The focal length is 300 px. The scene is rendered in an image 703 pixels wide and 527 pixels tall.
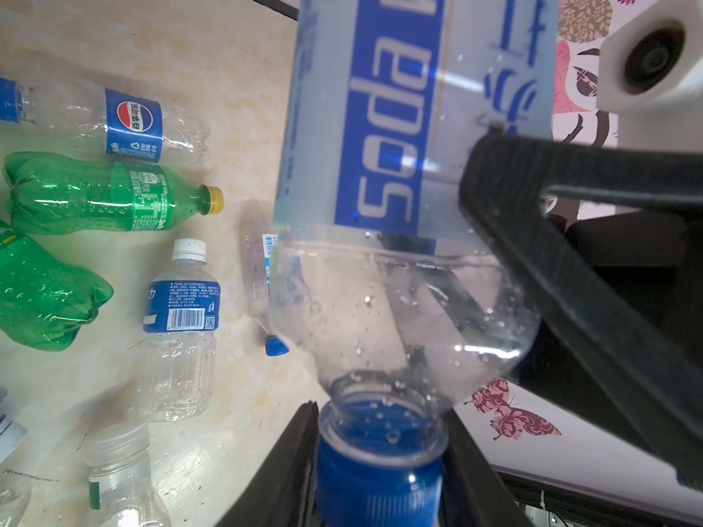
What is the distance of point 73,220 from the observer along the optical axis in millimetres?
256

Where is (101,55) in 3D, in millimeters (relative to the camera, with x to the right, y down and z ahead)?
(-262, -205, 320)

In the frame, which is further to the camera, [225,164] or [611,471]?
[611,471]

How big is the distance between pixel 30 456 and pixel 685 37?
0.452 meters

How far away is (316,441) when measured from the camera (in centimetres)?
8.7

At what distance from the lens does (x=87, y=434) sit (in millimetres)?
281

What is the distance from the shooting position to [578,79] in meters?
0.406

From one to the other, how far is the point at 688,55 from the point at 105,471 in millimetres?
412

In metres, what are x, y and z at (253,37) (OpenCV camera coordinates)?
(-0.155, -0.339, 0.471)

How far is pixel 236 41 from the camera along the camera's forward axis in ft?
1.462

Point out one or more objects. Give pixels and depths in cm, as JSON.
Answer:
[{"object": "Pepsi-labelled bottle", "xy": [128, 121], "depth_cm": 28.1}]

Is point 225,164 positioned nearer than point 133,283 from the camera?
No

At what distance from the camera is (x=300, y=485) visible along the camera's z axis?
0.253ft

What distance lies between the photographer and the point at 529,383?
4.24 inches

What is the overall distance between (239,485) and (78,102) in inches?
15.82

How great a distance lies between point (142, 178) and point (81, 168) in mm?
40

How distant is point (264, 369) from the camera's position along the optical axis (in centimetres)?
41.2

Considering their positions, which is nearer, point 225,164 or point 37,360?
point 37,360
